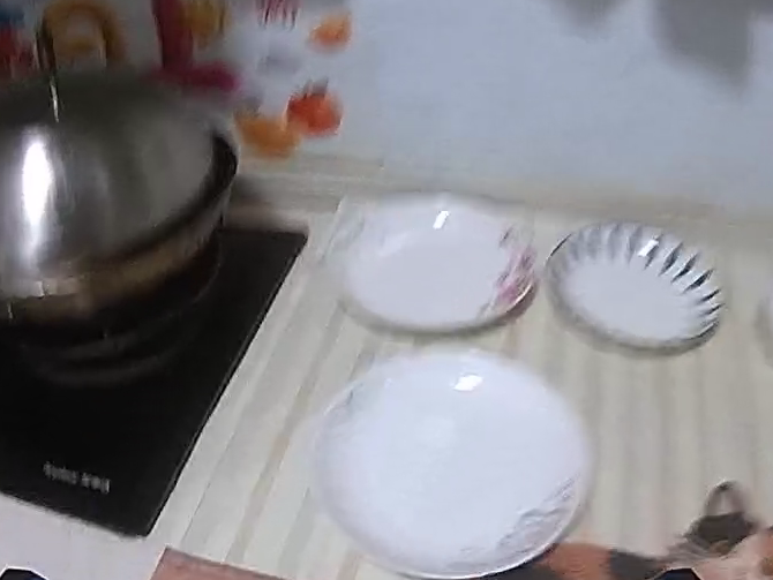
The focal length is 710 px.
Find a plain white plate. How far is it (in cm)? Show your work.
Pixel: (452, 462)
Edge pixels: (312, 464), (592, 464)
Apparent size = 592 − 312 = 280 px
Actual size ≈ 22.1 cm
Depth = focal length × actual size / apparent size = 710 × 22.1 / 280 = 56.0 cm
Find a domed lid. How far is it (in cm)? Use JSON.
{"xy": [74, 200], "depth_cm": 54.3}
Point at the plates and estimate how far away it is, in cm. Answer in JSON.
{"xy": [637, 287], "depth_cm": 69.0}
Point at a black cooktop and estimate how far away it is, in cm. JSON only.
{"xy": [65, 415], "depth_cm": 62.2}
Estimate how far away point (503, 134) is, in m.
0.749
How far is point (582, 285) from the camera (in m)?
0.701
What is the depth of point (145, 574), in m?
0.509
